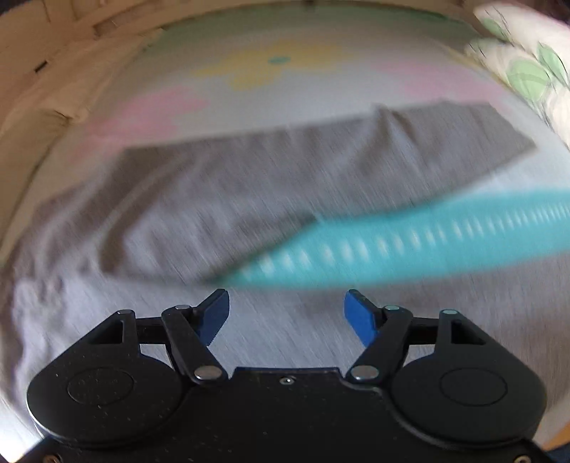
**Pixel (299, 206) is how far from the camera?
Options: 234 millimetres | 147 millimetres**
234 millimetres

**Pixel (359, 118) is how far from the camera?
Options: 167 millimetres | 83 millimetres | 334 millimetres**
334 millimetres

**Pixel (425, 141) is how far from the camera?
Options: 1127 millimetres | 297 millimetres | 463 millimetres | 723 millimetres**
297 millimetres

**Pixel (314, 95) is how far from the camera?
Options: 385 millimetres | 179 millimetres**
385 millimetres

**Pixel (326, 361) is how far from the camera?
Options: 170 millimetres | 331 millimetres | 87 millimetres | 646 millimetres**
170 millimetres

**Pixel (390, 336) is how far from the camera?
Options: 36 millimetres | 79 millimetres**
79 millimetres

